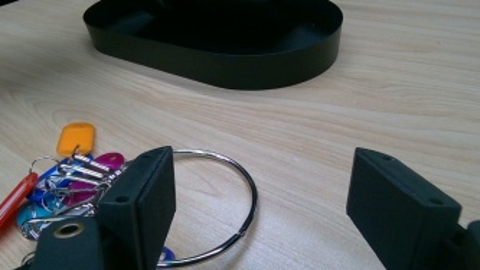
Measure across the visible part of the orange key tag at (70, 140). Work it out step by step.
Actual span ≈ 2.1 cm
Endpoints: (59, 140), (92, 140)
Span in the image = 92 − 59 = 33 px
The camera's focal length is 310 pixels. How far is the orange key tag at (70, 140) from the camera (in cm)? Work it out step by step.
Depth = focal length × actual span / span in the image = 310 × 2.1 / 33 = 19.7 cm
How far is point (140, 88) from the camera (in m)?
0.27
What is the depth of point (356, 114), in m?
0.22
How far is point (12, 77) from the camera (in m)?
0.31
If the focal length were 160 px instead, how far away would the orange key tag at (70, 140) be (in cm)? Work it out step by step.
Depth = focal length × actual span / span in the image = 160 × 2.1 / 33 = 10.2 cm
